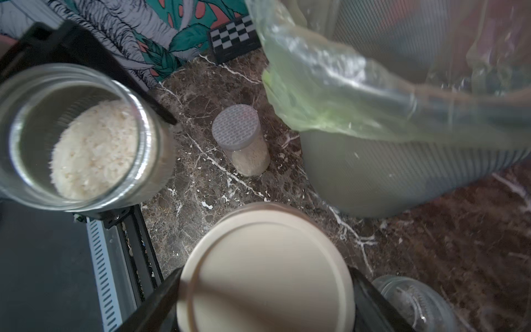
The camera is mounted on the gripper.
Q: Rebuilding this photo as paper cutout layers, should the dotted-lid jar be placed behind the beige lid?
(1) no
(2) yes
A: 2
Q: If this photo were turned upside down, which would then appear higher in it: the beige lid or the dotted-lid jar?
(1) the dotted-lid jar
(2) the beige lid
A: 2
